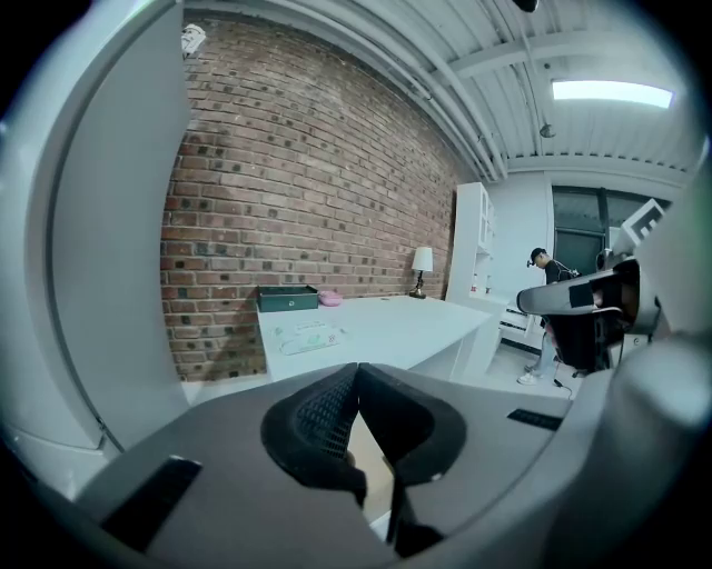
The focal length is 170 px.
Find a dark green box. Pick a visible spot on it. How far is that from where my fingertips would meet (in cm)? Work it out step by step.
Where the fingertips would meet: at (370, 359), depth: about 11.0 cm
Dark green box: at (287, 299), depth: about 66.4 cm
Ahead = object depth - fingertip depth = 66.4 - 11.0 = 55.4 cm
Right of the fingertips: about -30.4 cm
Down from the fingertips: about 1.7 cm
Straight-line distance = sqrt(ahead^2 + right^2 + down^2) = sqrt(55.4^2 + (-30.4)^2 + 1.7^2) = 63.2 cm
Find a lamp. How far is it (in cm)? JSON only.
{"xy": [422, 261], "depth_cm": 126.6}
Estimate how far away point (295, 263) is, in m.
0.81
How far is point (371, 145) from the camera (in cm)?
94.7
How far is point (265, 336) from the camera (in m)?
0.45
